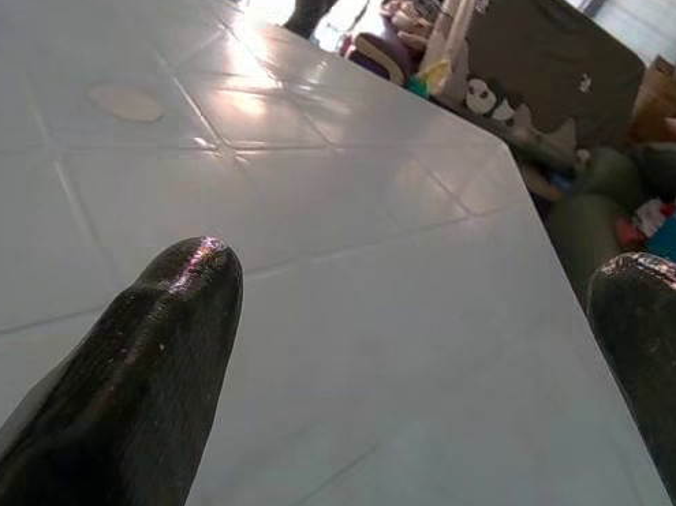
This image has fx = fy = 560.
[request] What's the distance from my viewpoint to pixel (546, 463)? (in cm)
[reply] 27.1
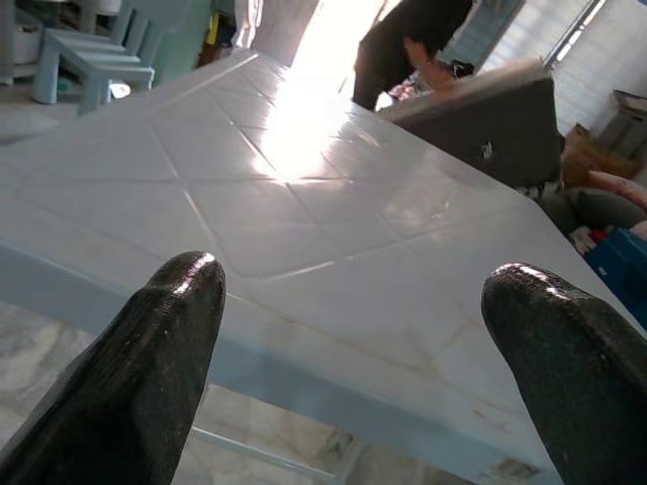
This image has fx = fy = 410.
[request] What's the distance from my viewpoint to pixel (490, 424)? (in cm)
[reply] 27.2
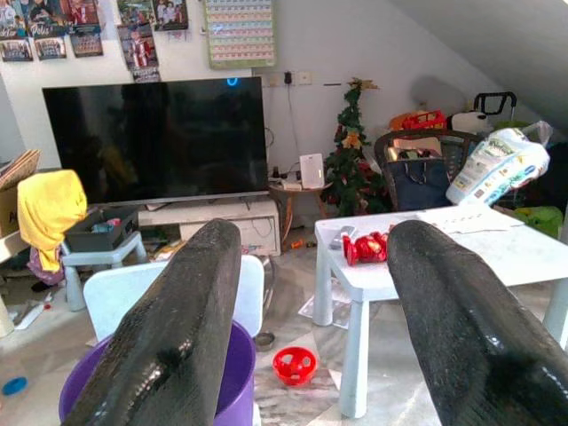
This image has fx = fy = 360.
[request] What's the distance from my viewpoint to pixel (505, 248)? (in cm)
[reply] 112.4
